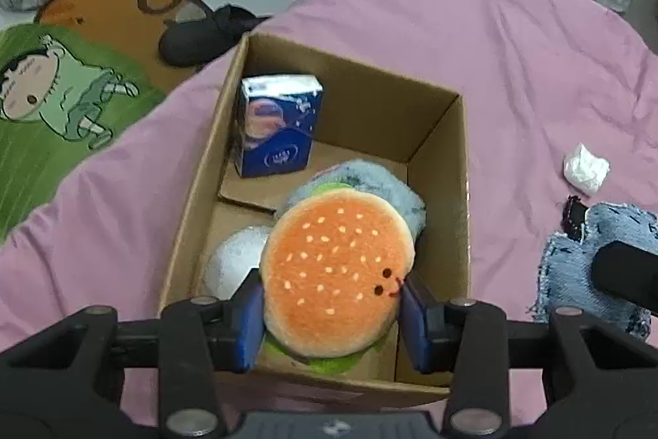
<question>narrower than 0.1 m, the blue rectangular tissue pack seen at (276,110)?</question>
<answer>Yes.</answer>
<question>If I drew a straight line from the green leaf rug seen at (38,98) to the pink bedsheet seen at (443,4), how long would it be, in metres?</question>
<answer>They're about 0.78 m apart.</answer>
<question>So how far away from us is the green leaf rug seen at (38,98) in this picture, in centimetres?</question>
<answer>Roughly 83 cm.</answer>
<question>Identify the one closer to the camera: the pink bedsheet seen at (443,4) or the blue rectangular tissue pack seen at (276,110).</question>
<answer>That would be the blue rectangular tissue pack.</answer>
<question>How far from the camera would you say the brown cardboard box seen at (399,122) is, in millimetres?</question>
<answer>The brown cardboard box seen at (399,122) sits about 349 mm away.</answer>
